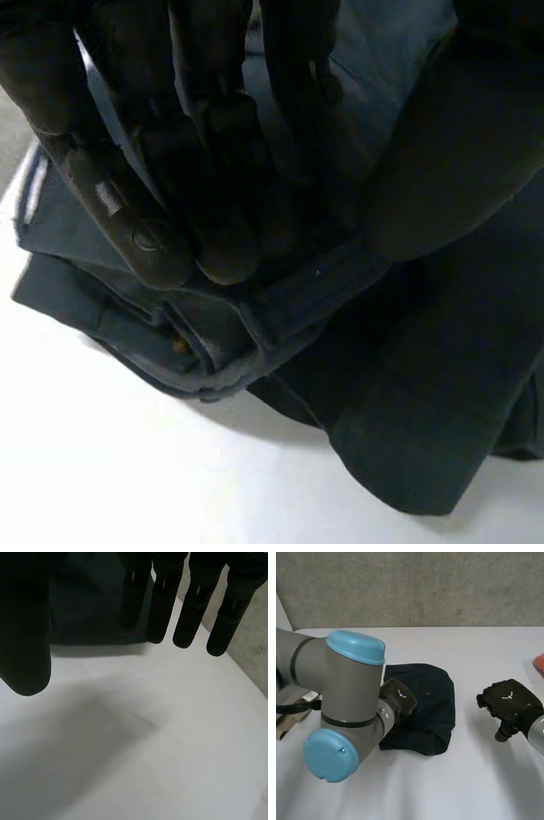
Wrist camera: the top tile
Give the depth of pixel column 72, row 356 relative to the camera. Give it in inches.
13.9 in
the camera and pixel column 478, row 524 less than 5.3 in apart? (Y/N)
N
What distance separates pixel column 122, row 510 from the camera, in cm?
26.9 cm
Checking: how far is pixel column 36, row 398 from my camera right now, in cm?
35.9 cm
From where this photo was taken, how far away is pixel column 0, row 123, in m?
0.629 m
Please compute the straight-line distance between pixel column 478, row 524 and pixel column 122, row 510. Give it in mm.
184 mm
